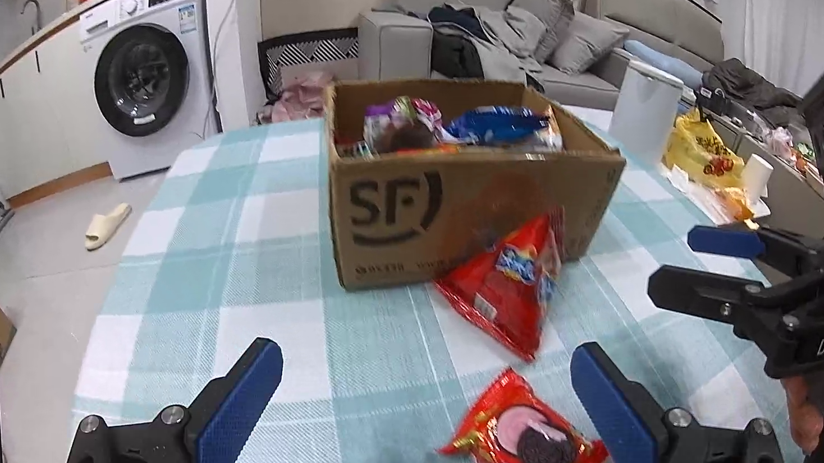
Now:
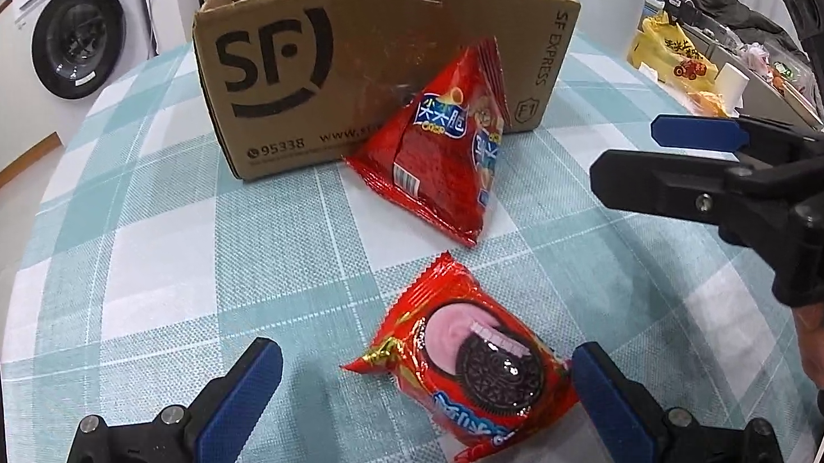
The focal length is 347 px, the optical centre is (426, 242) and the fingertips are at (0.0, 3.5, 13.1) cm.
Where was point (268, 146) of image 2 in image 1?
[374, 267]
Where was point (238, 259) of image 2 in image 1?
[348, 357]
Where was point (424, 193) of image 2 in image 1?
[498, 319]
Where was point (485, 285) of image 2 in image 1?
[538, 390]
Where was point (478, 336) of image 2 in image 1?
[532, 428]
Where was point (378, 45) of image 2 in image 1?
[472, 200]
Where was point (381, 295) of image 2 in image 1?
[465, 395]
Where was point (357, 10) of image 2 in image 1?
[462, 176]
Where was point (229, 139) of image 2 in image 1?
[344, 258]
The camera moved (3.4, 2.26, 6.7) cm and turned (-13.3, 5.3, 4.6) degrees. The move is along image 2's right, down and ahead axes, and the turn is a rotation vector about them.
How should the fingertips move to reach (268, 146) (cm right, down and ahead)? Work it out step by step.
In image 1: (374, 267)
Lens distortion: too large to triangulate
Depth ≈ 19.7 cm
Right of the camera ≈ -10.0 cm
Down from the camera ≈ -6.1 cm
Offset = (right, down, depth) - fingertips = (-10.0, -6.1, 19.7) - (0.0, 3.5, 13.1) = (-10.0, -9.6, 6.6) cm
Between the fingers? no
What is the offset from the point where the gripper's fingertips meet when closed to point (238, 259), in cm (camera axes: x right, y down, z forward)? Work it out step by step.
In image 1: (348, 357)
Lens distortion: too large to triangulate
Depth ≈ 18.0 cm
Right of the camera ≈ -10.9 cm
Down from the camera ≈ 1.0 cm
Offset = (right, down, depth) - fingertips = (-10.9, 1.0, 18.0) - (0.0, 3.5, 13.1) = (-10.9, -2.5, 4.9) cm
Between the fingers? no
